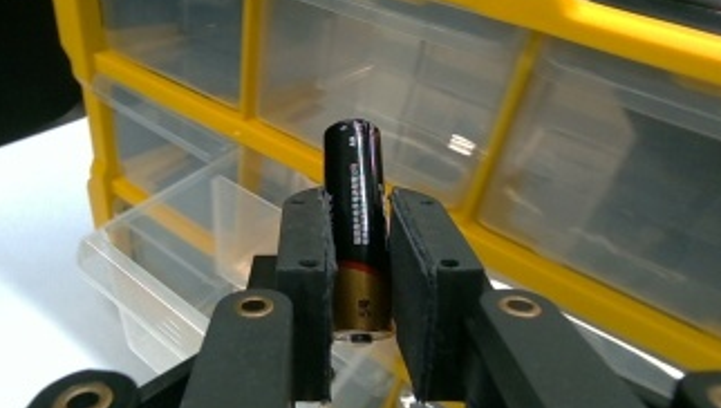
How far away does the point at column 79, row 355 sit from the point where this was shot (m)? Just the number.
0.353

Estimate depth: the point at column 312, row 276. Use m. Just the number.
0.074

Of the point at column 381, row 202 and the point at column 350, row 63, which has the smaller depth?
point at column 381, row 202

